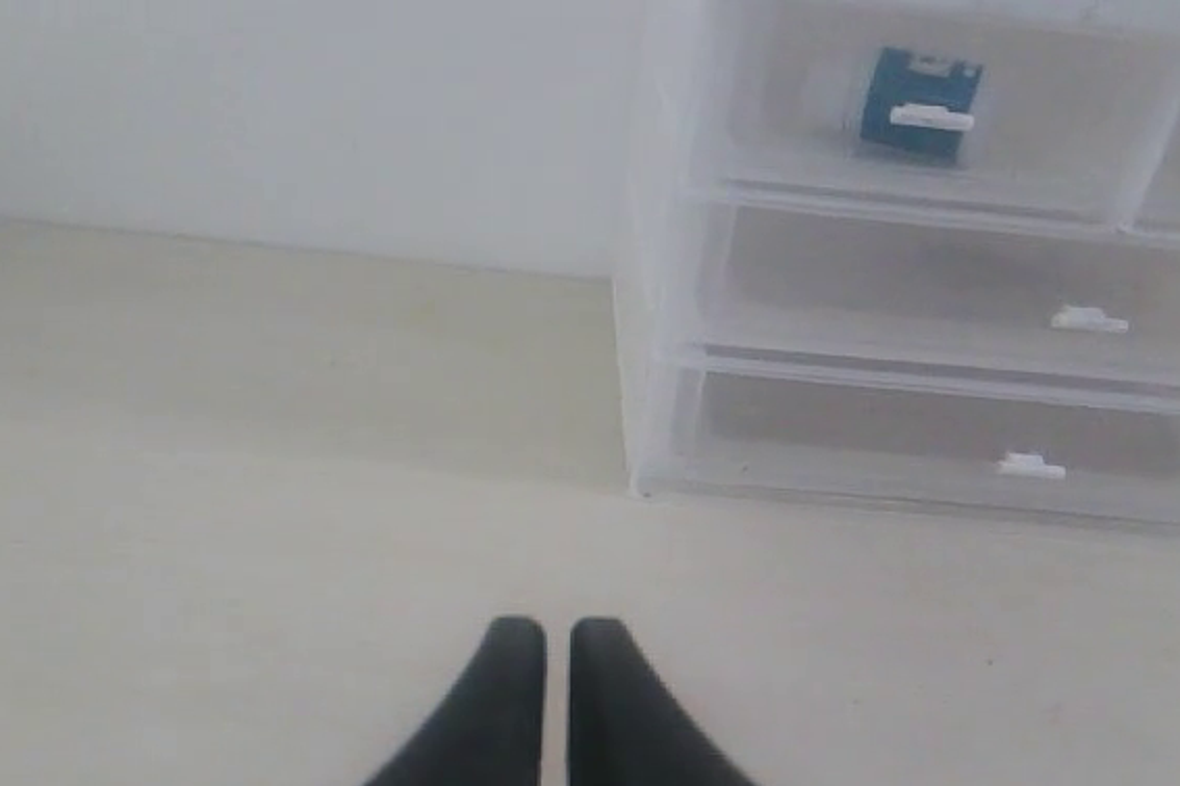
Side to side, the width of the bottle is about 4.1 centimetres.
